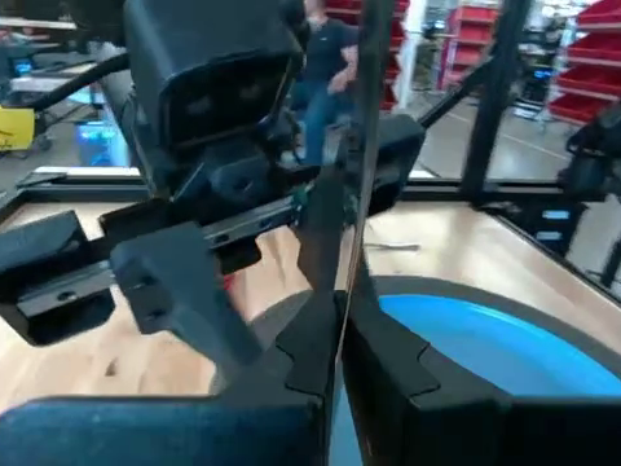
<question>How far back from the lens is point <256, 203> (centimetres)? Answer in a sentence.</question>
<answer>In camera coordinates, point <256, 203> has a depth of 18.4 cm.</answer>
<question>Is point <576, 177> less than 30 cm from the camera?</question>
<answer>No.</answer>
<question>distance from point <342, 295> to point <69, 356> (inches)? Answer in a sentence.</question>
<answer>A string stretched from point <342, 295> to point <69, 356> would measure 13.1 in.</answer>
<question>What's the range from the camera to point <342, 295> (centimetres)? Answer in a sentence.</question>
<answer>From the viewpoint of this photo, point <342, 295> is 10.0 cm away.</answer>
